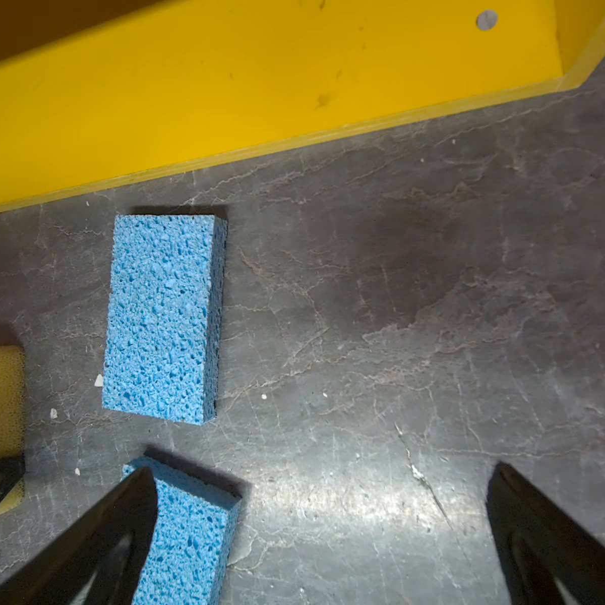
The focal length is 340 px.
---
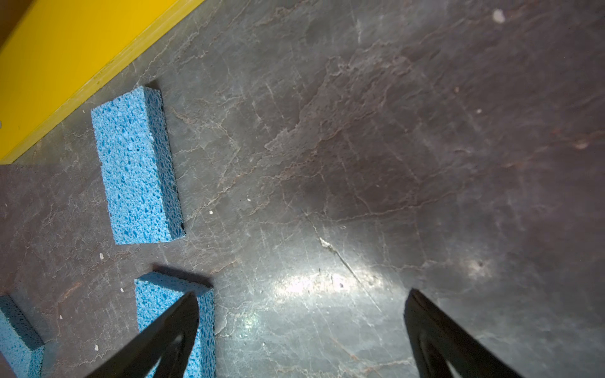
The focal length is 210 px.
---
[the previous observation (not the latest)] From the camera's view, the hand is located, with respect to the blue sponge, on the right.
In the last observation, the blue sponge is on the left.
